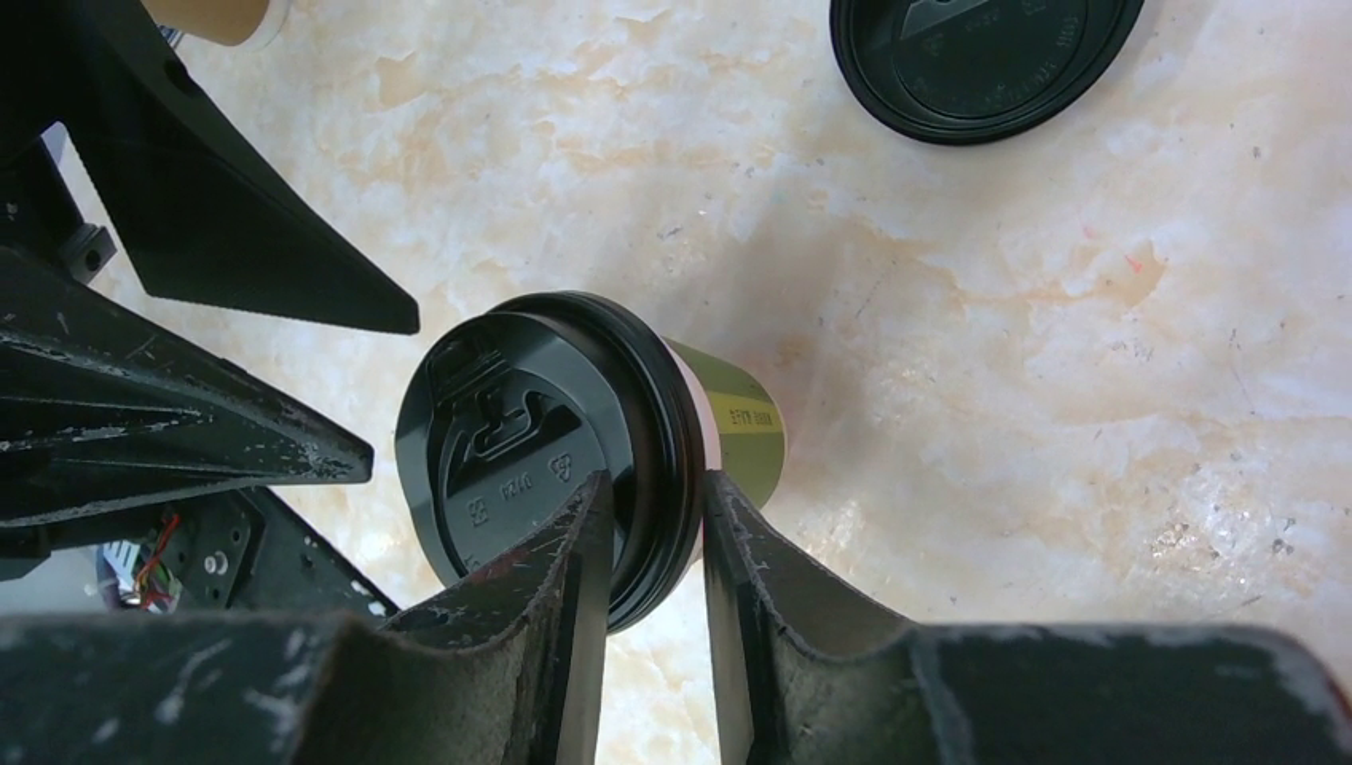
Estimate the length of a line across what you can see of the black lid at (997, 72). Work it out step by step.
True span ≈ 7.9 cm
Edge pixels: (842, 72), (1102, 72)
Span in pixels = 1102 − 842 = 260 px
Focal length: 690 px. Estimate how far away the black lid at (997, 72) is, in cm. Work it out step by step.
Depth = focal length × true span / span in pixels = 690 × 7.9 / 260 = 21.0 cm
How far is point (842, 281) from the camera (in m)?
0.258
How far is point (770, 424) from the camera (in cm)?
25.0
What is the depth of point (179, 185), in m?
0.167
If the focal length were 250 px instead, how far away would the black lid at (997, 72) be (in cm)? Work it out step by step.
Depth = focal length × true span / span in pixels = 250 × 7.9 / 260 = 7.6 cm
